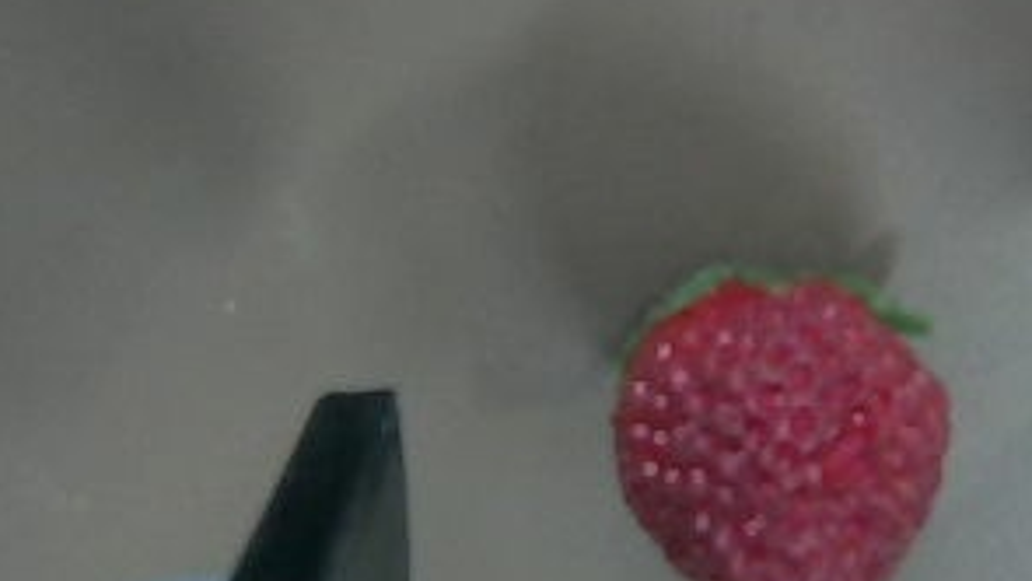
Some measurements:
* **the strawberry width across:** 3.0 cm.
